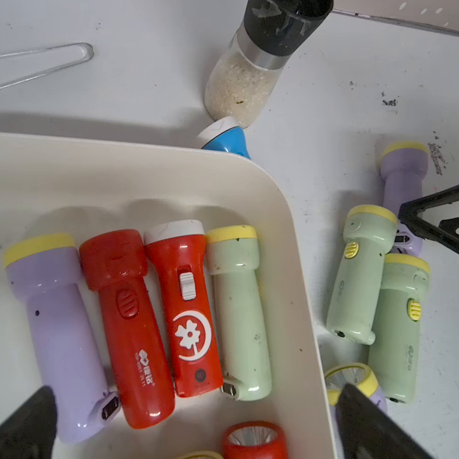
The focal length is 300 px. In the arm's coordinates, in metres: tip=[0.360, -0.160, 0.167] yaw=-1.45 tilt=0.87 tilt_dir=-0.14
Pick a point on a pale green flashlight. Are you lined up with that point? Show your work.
Pale green flashlight: at (240, 316)
Spot straight below the gripper: (144, 372)
Error right in the picture ≈ 0.070 m
Error up in the picture ≈ 0.034 m
Picture right, in the arm's axes = (cos(yaw), sin(yaw)) = (cos(-1.45), sin(-1.45)) = (0.121, -0.993)
Picture up, in the arm's axes = (-sin(yaw), cos(yaw)) = (0.993, 0.121)
Move = error right * picture right + error up * picture up = 0.070 * (0.121, -0.993) + 0.034 * (0.993, 0.121) = (0.042, -0.065) m
New position = tip + move = (0.360, -0.160) + (0.042, -0.065) = (0.402, -0.225) m
Length of the move = sqrt(0.042^2 + (-0.065)^2) = 0.077 m
Lined up (within 0.02 m)? 0.077 >= 0.02, so no
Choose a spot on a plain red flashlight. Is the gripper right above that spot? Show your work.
Plain red flashlight: at (127, 330)
Spot straight below the gripper: (144, 372)
Error right in the picture ≈ -0.012 m
Error up in the picture ≈ 0.024 m
Picture right, in the arm's axes = (cos(yaw), sin(yaw)) = (cos(-1.45), sin(-1.45)) = (0.121, -0.993)
Picture up, in the arm's axes = (-sin(yaw), cos(yaw)) = (0.993, 0.121)
Move = error right * picture right + error up * picture up = -0.012 * (0.121, -0.993) + 0.024 * (0.993, 0.121) = (0.022, 0.015) m
New position = tip + move = (0.360, -0.160) + (0.022, 0.015) = (0.382, -0.145) m
Length of the move = sqrt(0.022^2 + 0.015^2) = 0.027 m
Lined up (within 0.02 m)? 0.027 >= 0.02, so no
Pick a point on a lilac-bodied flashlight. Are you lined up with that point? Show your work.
Lilac-bodied flashlight: at (56, 335)
Spot straight below the gripper: (144, 372)
Error right in the picture ≈ -0.056 m
Error up in the picture ≈ 0.021 m
Picture right, in the arm's axes = (cos(yaw), sin(yaw)) = (cos(-1.45), sin(-1.45)) = (0.121, -0.993)
Picture up, in the arm's axes = (-sin(yaw), cos(yaw)) = (0.993, 0.121)
Move = error right * picture right + error up * picture up = -0.056 * (0.121, -0.993) + 0.021 * (0.993, 0.121) = (0.014, 0.058) m
New position = tip + move = (0.360, -0.160) + (0.014, 0.058) = (0.374, -0.102) m
Length of the move = sqrt(0.014^2 + 0.058^2) = 0.060 m
Lined up (within 0.02 m)? 0.060 >= 0.02, so no
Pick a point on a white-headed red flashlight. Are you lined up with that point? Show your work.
White-headed red flashlight: at (187, 316)
Spot straight below the gripper: (144, 372)
Error right in the picture ≈ 0.029 m
Error up in the picture ≈ 0.034 m
Picture right, in the arm's axes = (cos(yaw), sin(yaw)) = (cos(-1.45), sin(-1.45)) = (0.121, -0.993)
Picture up, in the arm's axes = (-sin(yaw), cos(yaw)) = (0.993, 0.121)
Move = error right * picture right + error up * picture up = 0.029 * (0.121, -0.993) + 0.034 * (0.993, 0.121) = (0.037, -0.025) m
New position = tip + move = (0.360, -0.160) + (0.037, -0.025) = (0.397, -0.185) m
Length of the move = sqrt(0.037^2 + (-0.025)^2) = 0.045 m
Lined up (within 0.02 m)? 0.045 >= 0.02, so no
